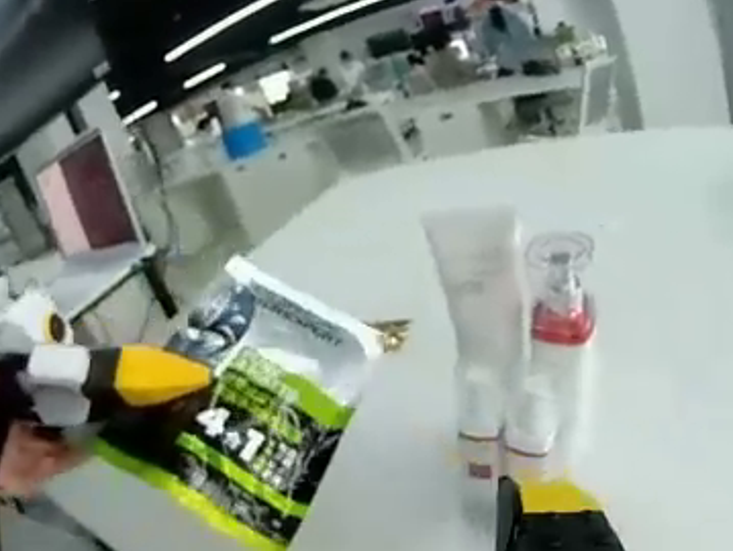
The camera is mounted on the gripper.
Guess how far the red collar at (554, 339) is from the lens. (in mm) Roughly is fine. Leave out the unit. 222
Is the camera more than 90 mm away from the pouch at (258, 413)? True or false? true
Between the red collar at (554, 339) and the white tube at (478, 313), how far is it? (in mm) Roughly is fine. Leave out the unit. 54
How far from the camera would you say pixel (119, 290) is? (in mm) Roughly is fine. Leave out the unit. 682
